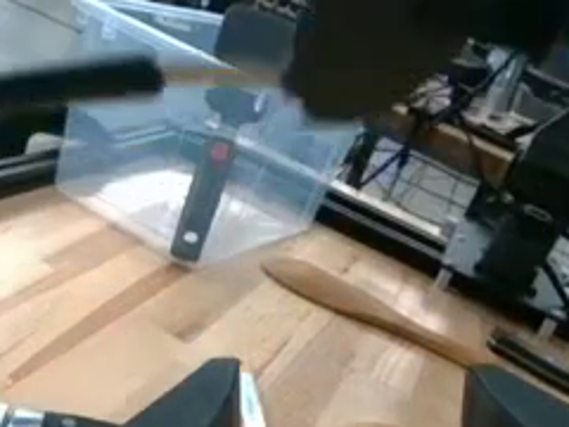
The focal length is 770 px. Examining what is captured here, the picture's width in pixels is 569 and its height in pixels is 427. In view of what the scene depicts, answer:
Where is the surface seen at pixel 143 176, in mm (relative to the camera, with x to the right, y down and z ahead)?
(-105, -27, 577)

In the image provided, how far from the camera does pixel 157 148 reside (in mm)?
562

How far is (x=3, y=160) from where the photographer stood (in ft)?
1.980

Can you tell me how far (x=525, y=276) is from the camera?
756mm

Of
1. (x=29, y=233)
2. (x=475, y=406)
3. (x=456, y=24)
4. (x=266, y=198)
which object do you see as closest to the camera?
(x=475, y=406)

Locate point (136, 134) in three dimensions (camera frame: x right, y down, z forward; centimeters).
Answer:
(-10.8, -5.7, 56.6)

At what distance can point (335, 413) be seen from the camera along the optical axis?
0.444m

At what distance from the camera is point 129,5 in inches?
24.75

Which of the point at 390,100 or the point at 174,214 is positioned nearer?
the point at 390,100

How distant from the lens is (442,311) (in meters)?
0.692

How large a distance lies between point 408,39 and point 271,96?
0.511 ft

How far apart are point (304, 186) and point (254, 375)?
0.879 ft

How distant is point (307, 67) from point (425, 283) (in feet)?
1.351

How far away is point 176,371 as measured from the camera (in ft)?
1.407

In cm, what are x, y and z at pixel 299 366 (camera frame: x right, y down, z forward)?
(1.0, 9.8, 48.7)

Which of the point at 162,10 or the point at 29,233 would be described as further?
the point at 162,10

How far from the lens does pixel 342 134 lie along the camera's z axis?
2.253ft

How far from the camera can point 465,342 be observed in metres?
0.644

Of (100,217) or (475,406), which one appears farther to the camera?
(100,217)

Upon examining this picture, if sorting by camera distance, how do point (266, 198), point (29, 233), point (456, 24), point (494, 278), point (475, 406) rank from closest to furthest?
point (475, 406) < point (456, 24) < point (29, 233) < point (266, 198) < point (494, 278)

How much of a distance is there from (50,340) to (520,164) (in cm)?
47.6

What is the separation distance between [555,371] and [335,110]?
358 mm

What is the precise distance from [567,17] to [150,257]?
1.056 ft
